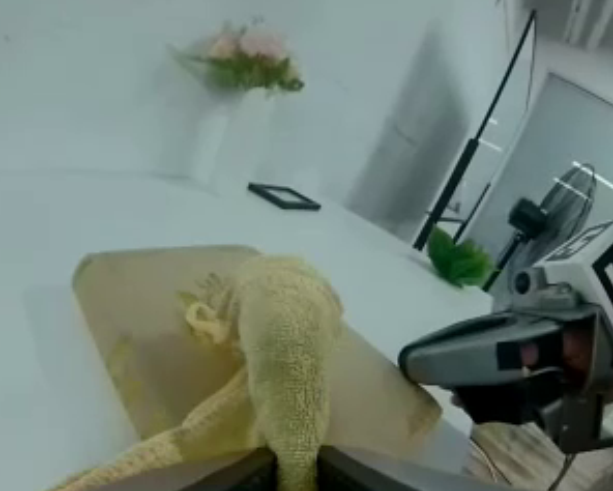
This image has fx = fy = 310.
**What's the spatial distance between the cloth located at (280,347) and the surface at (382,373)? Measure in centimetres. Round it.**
13

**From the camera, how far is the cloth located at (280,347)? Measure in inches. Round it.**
4

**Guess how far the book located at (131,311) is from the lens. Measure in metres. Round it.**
0.17

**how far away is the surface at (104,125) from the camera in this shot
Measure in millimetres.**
433

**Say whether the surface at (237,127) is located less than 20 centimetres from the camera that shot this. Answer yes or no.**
No.

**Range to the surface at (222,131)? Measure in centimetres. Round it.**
62

